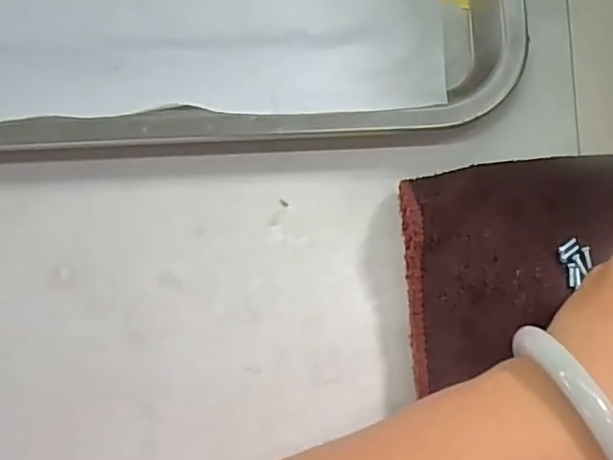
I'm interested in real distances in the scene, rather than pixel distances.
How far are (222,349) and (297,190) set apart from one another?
2.86 inches

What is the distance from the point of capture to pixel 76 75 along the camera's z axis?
0.298m

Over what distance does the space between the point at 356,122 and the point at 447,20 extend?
0.071 meters

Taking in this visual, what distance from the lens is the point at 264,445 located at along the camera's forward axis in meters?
0.264

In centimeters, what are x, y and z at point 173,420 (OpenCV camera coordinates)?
(-4.8, 7.4, 26.9)

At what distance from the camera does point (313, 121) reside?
26.3 cm

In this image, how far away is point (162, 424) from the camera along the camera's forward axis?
0.271 meters

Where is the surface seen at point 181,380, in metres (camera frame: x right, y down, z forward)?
(-0.046, 0.060, 0.273)

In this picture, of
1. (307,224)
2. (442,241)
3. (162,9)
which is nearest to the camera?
(442,241)

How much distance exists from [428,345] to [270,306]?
7.0 cm

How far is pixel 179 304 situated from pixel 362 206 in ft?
0.285

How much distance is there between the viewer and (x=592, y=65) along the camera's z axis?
0.259 metres

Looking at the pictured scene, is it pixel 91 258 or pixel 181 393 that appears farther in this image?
pixel 91 258

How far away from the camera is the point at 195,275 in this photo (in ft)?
0.938

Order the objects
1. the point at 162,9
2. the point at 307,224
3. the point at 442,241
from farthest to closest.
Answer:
1. the point at 162,9
2. the point at 307,224
3. the point at 442,241

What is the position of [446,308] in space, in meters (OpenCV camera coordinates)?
(0.058, 0.032, 0.246)

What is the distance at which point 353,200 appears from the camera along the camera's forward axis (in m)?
0.271

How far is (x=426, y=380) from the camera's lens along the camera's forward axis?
0.241 meters

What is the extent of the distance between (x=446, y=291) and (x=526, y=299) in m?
0.033

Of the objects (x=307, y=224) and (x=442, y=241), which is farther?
(x=307, y=224)

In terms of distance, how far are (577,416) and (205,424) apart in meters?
0.154

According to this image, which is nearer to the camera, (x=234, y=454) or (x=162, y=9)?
(x=234, y=454)

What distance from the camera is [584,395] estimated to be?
0.537 ft
